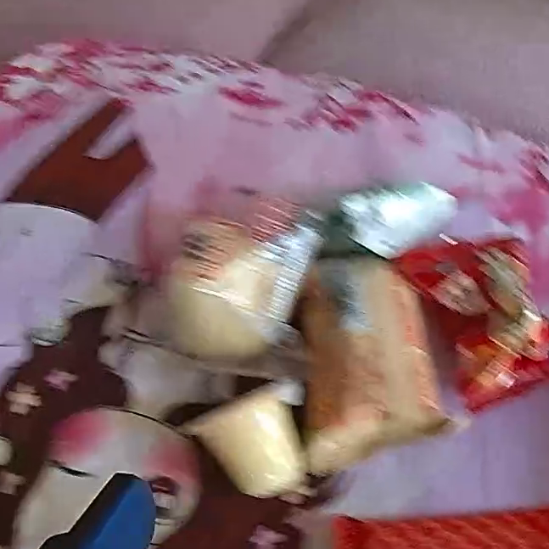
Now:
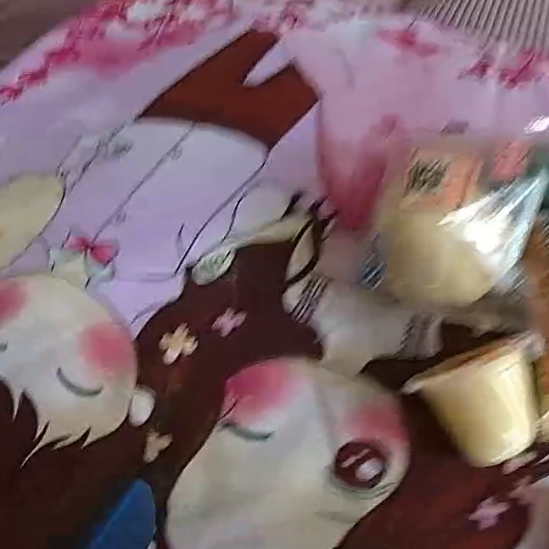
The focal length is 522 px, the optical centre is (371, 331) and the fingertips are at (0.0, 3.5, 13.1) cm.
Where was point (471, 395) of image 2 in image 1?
[236, 438]
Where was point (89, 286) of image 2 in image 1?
out of view
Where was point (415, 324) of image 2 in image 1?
[212, 373]
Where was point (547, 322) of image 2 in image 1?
[319, 367]
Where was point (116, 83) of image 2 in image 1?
out of view
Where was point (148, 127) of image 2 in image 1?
[5, 210]
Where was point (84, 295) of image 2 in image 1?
out of view
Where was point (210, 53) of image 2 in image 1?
[70, 129]
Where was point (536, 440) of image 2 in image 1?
[308, 474]
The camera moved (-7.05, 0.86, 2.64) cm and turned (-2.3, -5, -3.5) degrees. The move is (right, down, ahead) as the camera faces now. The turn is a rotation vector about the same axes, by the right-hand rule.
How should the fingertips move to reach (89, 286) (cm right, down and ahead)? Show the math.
Same point in image 1: out of view, so can't triangulate
Depth by eye ≈ 18.9 cm
Right of the camera ≈ -11.4 cm
Down from the camera ≈ -1.8 cm
Offset = (right, down, depth) − fingertips = (-11.4, -1.8, 18.9) − (0.0, 3.5, 13.1) = (-11.4, -5.3, 5.8) cm
Is that point where the fingertips would close? no
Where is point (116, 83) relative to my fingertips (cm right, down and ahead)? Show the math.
Same point in image 1: out of view, so can't triangulate
Depth by eye ≈ 24.8 cm
Right of the camera ≈ -14.5 cm
Down from the camera ≈ -14.2 cm
Offset = (right, down, depth) − fingertips = (-14.5, -14.2, 24.8) − (0.0, 3.5, 13.1) = (-14.5, -17.7, 11.7) cm
Is that point where the fingertips would close? no
